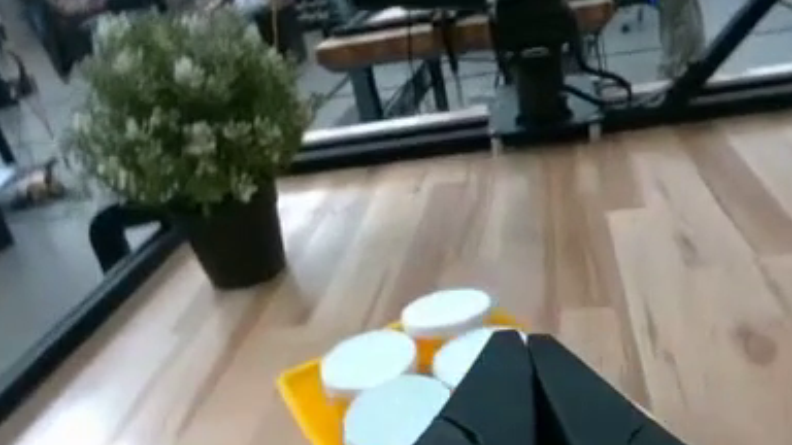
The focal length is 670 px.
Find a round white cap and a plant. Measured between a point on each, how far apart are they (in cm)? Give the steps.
Round white cap: pixel (446, 312), depth ≈ 33.1 cm
Plant: pixel (192, 114), depth ≈ 45.8 cm
Gap across the image ≈ 21.9 cm
Depth gap = 45.8 − 33.1 = 12.7 cm
Distance = √(gap across the image² + depth gap²) = √(21.9² + 12.7²) = 25.3 cm
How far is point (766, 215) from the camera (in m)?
0.510
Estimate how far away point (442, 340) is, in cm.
31.7
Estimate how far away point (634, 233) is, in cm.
51.8
